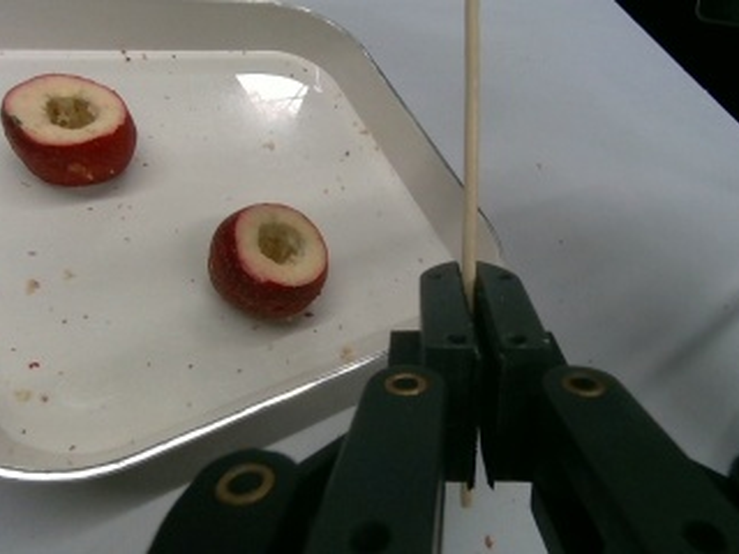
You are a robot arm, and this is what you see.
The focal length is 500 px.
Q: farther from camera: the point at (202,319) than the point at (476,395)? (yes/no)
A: yes
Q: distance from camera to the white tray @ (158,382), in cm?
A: ~12.6 cm
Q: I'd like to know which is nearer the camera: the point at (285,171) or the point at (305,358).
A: the point at (305,358)
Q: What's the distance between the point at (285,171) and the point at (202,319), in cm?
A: ~6.3 cm
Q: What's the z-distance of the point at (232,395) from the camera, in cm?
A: ~13.0 cm
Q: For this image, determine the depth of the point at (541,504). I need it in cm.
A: ~6.8 cm
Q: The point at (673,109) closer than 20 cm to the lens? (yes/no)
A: no
